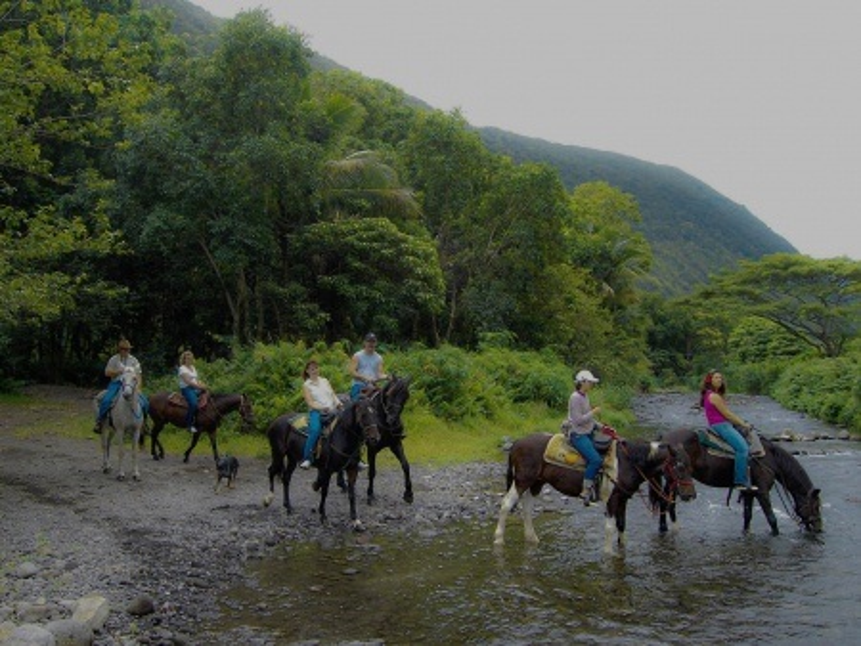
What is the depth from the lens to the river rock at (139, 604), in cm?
724.4
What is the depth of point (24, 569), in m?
7.947
